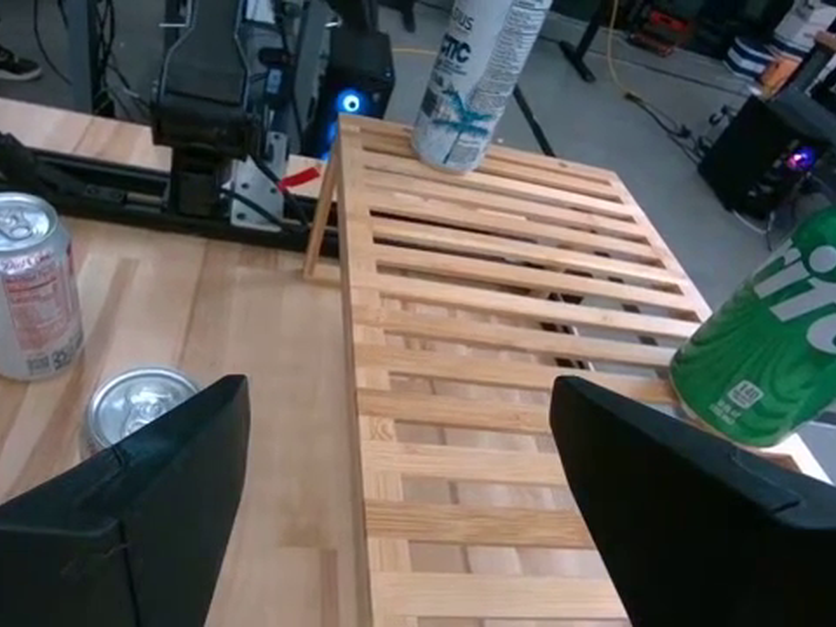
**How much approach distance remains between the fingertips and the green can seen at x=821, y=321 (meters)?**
0.123 metres

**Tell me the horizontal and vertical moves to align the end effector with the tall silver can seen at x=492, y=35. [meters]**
Right: 0.068 metres, then up: 0.091 metres

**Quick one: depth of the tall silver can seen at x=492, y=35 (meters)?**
0.347 metres

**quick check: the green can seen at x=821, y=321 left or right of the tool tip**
Right

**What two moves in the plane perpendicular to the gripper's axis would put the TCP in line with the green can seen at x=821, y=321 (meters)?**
Right: 0.182 metres, then down: 0.032 metres

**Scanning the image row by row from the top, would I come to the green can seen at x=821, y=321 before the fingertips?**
Yes

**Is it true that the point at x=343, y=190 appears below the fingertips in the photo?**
No

